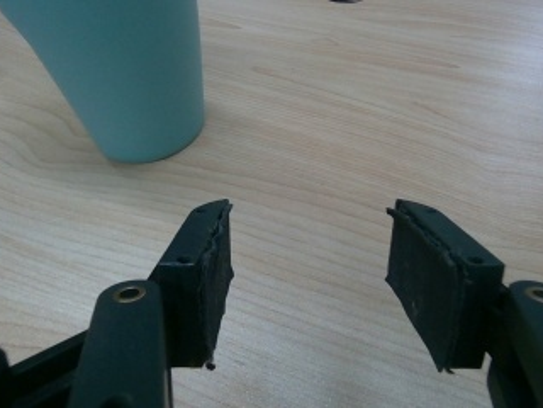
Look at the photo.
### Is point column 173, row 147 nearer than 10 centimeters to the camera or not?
No.

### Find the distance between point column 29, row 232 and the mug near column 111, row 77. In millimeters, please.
85 millimeters.

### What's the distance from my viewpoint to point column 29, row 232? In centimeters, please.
18.1 centimeters.

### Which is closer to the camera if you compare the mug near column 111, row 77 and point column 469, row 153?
The mug near column 111, row 77.

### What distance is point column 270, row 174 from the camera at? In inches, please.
8.0 inches.

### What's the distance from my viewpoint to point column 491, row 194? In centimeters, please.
19.1 centimeters.

